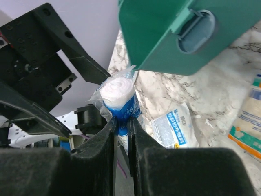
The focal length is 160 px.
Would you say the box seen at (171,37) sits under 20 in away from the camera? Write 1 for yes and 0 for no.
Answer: 1
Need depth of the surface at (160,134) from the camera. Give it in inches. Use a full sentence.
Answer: The distance from the camera to the surface at (160,134) is 13.9 in.
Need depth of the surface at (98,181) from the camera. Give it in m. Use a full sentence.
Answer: In this image, the depth of the surface at (98,181) is roughly 0.057 m.
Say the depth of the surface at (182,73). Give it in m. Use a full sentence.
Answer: The depth of the surface at (182,73) is 0.286 m.
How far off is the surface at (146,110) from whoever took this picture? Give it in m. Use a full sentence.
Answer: The camera is separated from the surface at (146,110) by 0.436 m.
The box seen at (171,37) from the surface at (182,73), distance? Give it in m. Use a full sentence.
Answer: The box seen at (171,37) and the surface at (182,73) sit about 0.105 m from each other.
